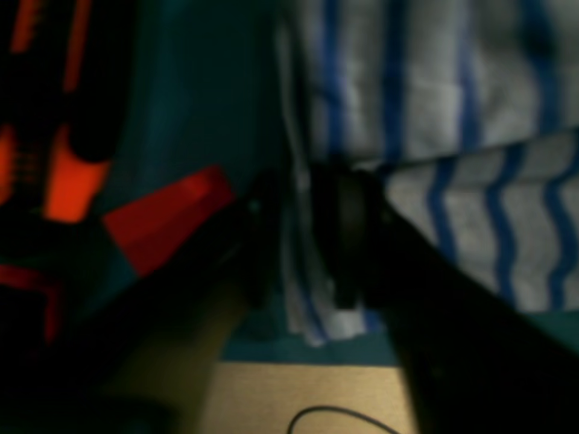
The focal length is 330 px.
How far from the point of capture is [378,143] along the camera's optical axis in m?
0.11

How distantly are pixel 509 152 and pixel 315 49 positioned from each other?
75mm

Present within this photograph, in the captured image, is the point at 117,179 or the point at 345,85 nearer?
the point at 345,85

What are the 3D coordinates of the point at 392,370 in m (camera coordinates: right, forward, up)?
(0.049, 0.150, -0.073)

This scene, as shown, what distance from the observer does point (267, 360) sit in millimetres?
158

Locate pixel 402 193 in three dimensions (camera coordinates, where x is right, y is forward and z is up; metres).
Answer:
(0.041, 0.116, 0.008)

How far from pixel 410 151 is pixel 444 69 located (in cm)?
2.7

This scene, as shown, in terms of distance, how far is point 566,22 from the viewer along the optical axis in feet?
0.31

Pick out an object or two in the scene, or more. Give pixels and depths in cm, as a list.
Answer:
- T-shirt (525,229): 11.6 cm

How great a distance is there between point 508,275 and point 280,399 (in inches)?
4.77

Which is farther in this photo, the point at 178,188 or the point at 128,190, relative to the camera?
the point at 128,190

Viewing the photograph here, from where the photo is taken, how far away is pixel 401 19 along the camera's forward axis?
0.323ft

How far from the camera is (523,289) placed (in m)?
0.12

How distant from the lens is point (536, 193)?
0.11m

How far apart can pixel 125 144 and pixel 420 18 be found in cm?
11.1

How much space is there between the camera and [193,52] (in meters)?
0.12

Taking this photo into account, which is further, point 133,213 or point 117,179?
point 117,179

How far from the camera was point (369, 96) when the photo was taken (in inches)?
4.13
